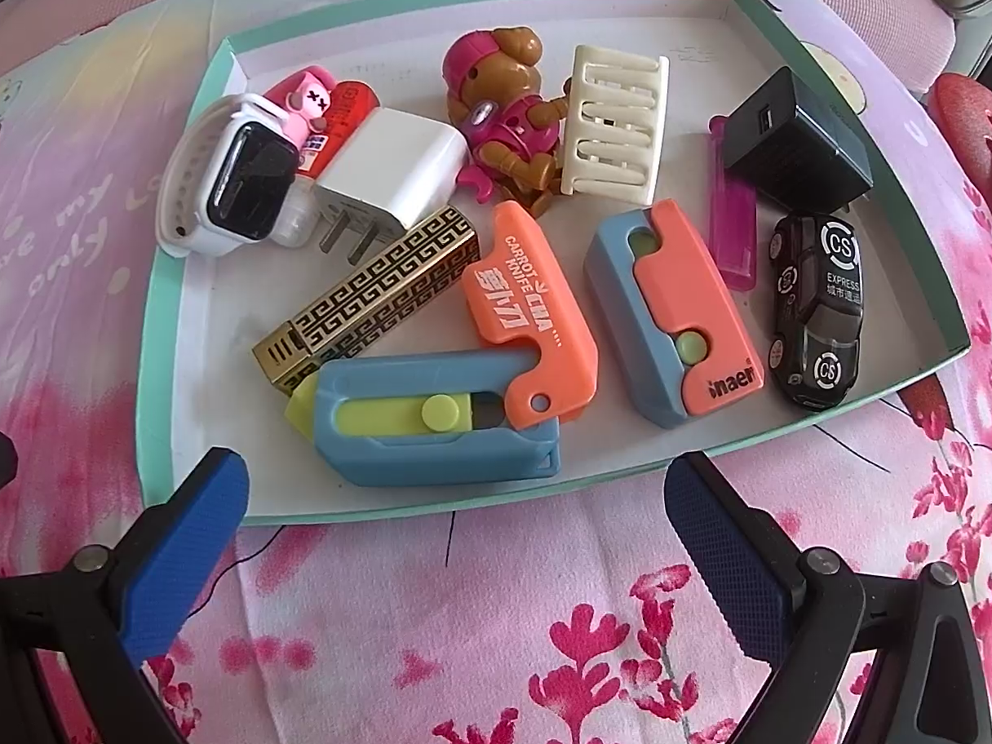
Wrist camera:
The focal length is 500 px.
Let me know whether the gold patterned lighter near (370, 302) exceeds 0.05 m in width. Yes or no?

No

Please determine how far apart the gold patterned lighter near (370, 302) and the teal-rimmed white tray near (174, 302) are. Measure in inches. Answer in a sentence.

The actual distance between the gold patterned lighter near (370, 302) and the teal-rimmed white tray near (174, 302) is close to 3 in.

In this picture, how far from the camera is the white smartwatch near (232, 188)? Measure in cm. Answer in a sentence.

Measured from the camera, the white smartwatch near (232, 188) is 15 cm away.

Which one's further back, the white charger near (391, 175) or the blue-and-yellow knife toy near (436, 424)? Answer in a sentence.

When the white charger near (391, 175) and the blue-and-yellow knife toy near (436, 424) are compared by camera distance, the farther is the white charger.

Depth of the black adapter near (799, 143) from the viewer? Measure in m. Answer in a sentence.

The z-distance from the camera to the black adapter near (799, 143) is 0.14 m.

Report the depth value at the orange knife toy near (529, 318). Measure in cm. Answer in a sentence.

Measured from the camera, the orange knife toy near (529, 318) is 14 cm away.

